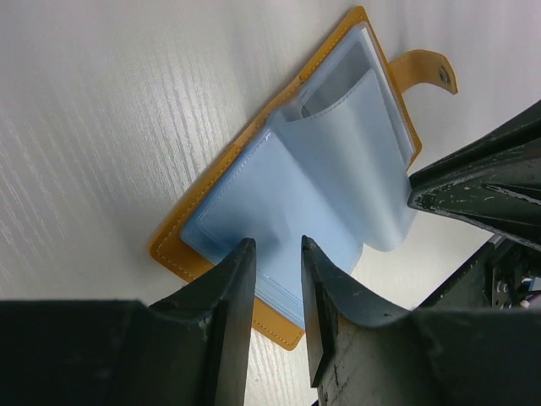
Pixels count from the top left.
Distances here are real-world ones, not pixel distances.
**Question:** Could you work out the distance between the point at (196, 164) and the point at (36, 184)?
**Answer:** Straight line: 5.5 cm.

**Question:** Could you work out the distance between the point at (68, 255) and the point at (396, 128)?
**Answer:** Straight line: 17.6 cm.

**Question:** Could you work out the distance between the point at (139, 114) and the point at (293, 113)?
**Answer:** Straight line: 6.6 cm.

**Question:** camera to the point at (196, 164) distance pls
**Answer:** 13.5 cm, roughly.

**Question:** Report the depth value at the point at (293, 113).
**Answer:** That's 15.0 cm.

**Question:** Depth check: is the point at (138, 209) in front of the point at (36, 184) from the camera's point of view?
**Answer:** no

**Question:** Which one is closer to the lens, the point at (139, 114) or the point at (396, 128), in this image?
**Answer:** The point at (139, 114) is nearer.

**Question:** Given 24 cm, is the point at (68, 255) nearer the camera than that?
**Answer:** yes

